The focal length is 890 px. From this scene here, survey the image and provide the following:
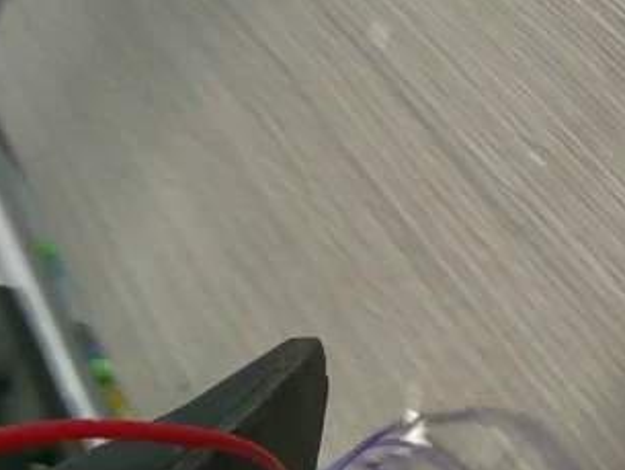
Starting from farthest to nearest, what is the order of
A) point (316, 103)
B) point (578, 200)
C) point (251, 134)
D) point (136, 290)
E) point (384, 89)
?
point (136, 290)
point (251, 134)
point (316, 103)
point (384, 89)
point (578, 200)

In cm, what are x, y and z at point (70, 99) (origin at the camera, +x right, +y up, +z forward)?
(-9.9, 5.7, 41.1)

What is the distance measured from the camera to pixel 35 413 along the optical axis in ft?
1.24

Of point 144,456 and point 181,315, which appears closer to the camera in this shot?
point 144,456

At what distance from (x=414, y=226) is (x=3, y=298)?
221 millimetres

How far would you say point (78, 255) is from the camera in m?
0.39

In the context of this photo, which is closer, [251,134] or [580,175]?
[580,175]

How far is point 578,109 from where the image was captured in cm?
22.2

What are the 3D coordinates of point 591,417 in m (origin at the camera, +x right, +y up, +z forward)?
(0.067, -0.044, 0.206)

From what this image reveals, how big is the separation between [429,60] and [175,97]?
0.12 meters

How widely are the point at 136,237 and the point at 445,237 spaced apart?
0.15 meters

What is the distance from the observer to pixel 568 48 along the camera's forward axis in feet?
0.74

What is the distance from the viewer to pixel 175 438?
0.10 metres

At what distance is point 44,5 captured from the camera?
44.2cm

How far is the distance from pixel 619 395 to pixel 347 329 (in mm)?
94

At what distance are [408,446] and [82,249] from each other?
18.8 centimetres

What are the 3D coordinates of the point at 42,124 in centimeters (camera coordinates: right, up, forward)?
(-11.4, 4.8, 42.6)

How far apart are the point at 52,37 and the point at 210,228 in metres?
0.15

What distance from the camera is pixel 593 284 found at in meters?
0.21

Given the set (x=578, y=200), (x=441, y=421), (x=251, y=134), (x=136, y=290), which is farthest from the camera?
(x=136, y=290)

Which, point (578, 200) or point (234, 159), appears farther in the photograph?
point (234, 159)

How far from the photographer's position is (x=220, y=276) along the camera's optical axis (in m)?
0.32

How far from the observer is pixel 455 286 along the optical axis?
9.58 inches
